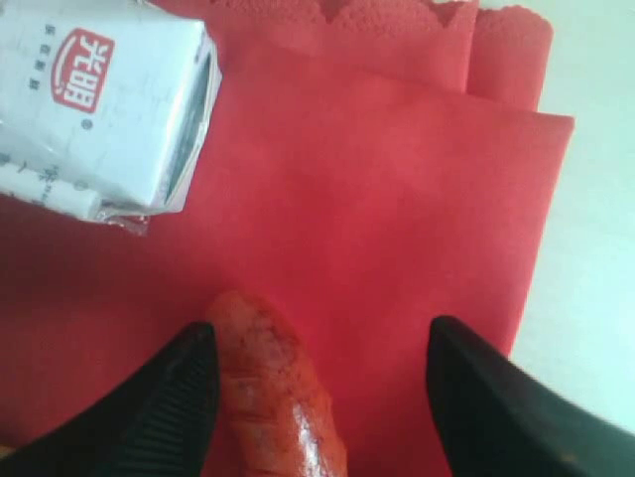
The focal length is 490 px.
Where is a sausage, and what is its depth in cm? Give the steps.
Position in the image: (276, 402)
Edges: (224, 402), (315, 377)
Size in pixels = √((315 − 224)² + (402 − 377)²) = 94 px
Real size ≈ 2.6 cm
Depth = focal length × real size ÷ size in pixels = 490 × 2.6 ÷ 94 = 13.6 cm
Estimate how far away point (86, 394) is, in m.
0.149
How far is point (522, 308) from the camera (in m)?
0.141
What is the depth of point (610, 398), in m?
0.166
